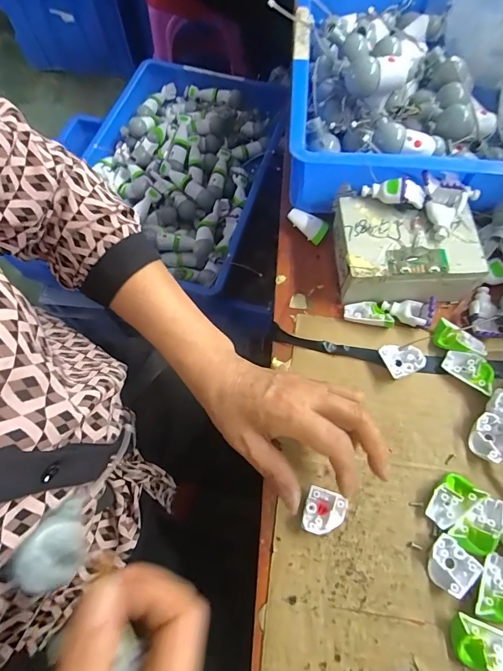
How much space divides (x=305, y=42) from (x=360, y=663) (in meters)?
0.583

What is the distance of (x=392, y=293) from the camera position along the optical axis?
36.8 centimetres

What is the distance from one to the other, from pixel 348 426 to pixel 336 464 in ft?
0.089

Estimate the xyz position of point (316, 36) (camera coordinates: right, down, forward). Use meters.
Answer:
(0.081, -0.374, 0.482)

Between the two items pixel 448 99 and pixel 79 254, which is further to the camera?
pixel 448 99

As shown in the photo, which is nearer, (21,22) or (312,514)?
(312,514)

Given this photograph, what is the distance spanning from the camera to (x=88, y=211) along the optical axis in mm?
299

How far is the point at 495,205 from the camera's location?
1.204 ft

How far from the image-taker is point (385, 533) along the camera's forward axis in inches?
11.80

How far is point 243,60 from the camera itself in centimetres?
119.7

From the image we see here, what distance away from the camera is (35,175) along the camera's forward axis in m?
0.268

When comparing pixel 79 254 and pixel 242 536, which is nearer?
pixel 79 254

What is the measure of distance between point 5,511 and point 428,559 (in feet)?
0.935

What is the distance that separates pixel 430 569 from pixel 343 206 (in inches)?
12.26

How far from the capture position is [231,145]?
33.92 inches

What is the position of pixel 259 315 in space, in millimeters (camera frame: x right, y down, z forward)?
(16, -37, 737)

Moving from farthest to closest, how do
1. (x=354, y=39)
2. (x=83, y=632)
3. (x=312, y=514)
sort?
(x=354, y=39) → (x=312, y=514) → (x=83, y=632)

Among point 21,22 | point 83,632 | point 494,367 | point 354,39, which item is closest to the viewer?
point 83,632

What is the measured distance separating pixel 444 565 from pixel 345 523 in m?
0.073

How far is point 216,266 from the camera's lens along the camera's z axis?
699 millimetres

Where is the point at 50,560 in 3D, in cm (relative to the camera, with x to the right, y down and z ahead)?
(-10.2, 11.4, 19.5)

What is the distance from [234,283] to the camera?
0.907 metres

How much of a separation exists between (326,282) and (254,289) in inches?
20.03
